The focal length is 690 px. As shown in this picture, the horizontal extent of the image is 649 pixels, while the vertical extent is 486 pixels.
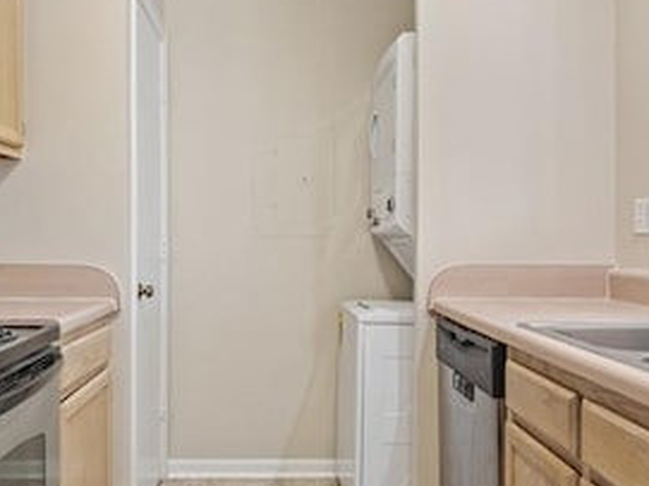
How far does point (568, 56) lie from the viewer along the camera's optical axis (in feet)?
8.48

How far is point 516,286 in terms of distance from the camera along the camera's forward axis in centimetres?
256

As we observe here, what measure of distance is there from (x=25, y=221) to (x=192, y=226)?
3.34 feet

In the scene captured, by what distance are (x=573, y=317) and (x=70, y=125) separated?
5.89ft

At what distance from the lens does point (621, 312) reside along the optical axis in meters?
2.14

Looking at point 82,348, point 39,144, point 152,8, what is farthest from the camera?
point 152,8

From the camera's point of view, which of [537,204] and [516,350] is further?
[537,204]

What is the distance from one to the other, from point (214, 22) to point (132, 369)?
1.78 m

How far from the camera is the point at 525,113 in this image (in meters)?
2.58

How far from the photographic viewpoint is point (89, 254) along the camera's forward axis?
247cm

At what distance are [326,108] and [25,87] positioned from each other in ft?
4.83

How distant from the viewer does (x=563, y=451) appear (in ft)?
4.70

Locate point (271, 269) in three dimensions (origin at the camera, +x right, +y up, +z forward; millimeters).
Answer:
(-267, -130, 3401)

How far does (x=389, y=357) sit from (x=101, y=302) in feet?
3.53

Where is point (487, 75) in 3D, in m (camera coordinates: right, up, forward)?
(0.58, 0.61, 2.57)

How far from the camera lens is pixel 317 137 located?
3.42m

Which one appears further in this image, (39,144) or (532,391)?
(39,144)

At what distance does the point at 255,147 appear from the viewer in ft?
11.1

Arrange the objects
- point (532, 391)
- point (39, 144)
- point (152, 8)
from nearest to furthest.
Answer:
point (532, 391) → point (39, 144) → point (152, 8)

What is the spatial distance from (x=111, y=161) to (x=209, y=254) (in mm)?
1006

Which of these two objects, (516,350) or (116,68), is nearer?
(516,350)

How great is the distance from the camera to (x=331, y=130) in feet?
11.3

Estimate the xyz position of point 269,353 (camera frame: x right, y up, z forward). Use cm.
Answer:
(-28, -54, 340)
